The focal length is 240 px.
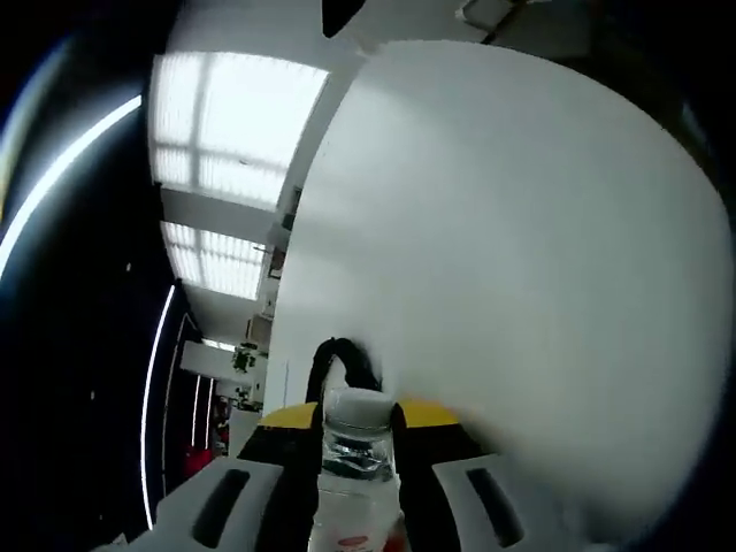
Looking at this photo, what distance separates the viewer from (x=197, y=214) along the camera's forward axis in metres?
2.509

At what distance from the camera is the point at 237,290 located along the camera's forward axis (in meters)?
4.209

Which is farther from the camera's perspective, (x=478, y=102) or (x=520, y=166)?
(x=478, y=102)

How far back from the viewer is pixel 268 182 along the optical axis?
2243 mm

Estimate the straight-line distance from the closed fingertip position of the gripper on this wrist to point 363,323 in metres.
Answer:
0.090

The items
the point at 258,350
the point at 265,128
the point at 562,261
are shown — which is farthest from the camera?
the point at 258,350

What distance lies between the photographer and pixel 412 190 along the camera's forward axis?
7.19 inches

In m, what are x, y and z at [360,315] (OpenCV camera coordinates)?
(-0.003, 0.021, 0.220)

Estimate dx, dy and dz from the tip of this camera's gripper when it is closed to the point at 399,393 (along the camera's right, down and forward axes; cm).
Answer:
(2.5, 1.3, 1.7)

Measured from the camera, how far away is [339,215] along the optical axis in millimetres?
375

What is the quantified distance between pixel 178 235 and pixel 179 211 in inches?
24.26

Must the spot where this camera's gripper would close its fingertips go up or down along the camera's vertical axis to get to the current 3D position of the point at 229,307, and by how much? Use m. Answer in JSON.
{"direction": "down", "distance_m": 0.277}

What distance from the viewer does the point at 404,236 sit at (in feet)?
0.589

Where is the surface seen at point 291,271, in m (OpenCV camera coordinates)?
(-0.258, -0.074, 0.847)

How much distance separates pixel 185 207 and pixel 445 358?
11.262 ft

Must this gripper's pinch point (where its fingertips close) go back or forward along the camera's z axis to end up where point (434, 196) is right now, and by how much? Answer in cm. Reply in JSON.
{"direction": "forward", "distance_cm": 2.9}

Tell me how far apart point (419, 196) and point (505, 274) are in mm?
104

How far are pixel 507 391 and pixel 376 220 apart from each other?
7.82 inches

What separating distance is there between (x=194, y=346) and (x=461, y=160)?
6335 mm

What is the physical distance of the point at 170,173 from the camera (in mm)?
1884

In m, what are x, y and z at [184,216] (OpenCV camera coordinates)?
(-2.397, -1.015, 2.501)

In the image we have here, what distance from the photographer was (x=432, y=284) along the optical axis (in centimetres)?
13.8

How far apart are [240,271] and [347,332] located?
406.6 cm

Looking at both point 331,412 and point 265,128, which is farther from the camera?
point 265,128

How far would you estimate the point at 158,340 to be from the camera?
9.535ft

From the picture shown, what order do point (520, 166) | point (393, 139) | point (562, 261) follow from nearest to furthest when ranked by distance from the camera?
point (562, 261) < point (520, 166) < point (393, 139)

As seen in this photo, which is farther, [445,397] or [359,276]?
[359,276]
